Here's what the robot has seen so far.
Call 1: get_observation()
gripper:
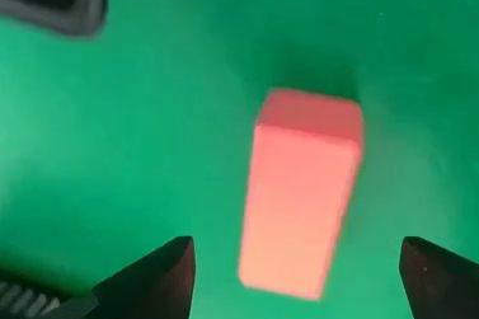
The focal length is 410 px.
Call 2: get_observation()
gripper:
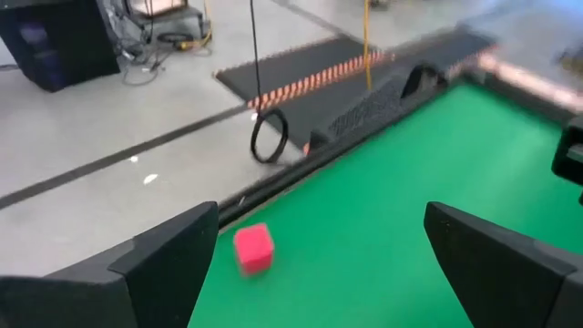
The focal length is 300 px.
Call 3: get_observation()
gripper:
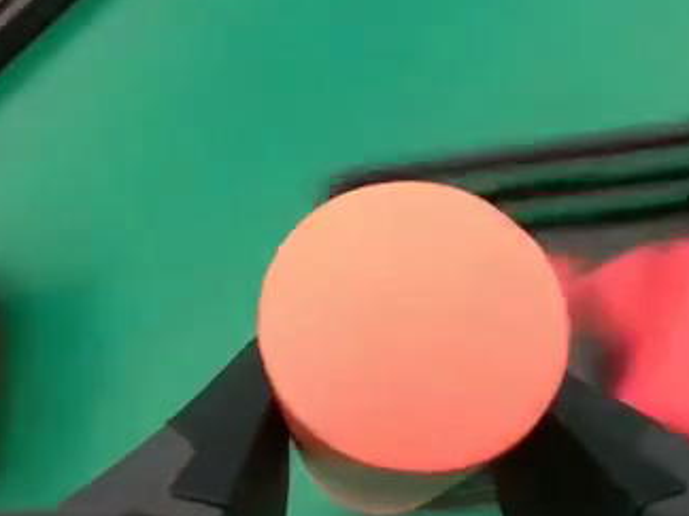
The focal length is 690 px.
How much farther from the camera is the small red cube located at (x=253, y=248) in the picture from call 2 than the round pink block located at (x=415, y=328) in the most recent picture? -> 209 mm
